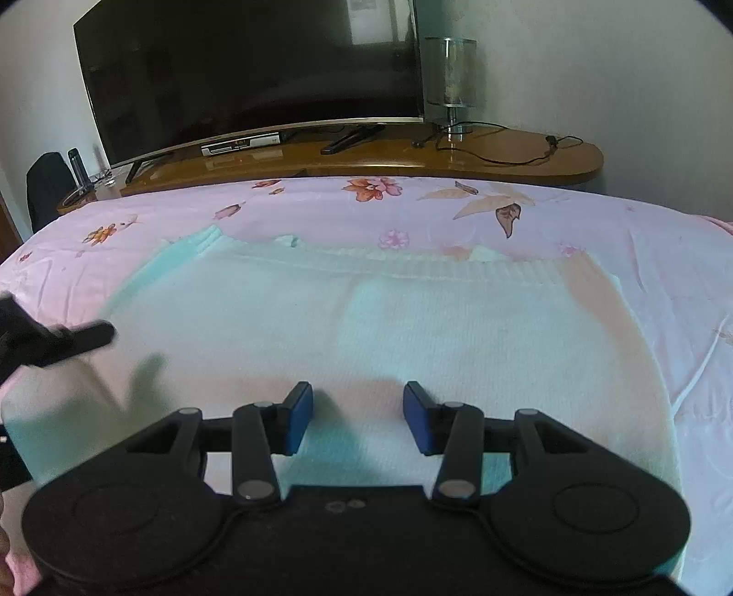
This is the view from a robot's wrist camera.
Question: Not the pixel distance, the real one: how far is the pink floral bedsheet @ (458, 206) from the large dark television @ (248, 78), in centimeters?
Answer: Approx. 76.2 cm.

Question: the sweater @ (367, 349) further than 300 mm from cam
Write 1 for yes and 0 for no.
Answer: 0

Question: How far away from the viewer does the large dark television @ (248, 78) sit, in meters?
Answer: Approx. 0.720 m.

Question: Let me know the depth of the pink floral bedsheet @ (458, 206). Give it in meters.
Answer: Approx. 0.318 m.

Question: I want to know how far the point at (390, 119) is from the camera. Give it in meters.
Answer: Approx. 0.727 m.

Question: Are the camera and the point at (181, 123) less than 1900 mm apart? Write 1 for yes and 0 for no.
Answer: 1

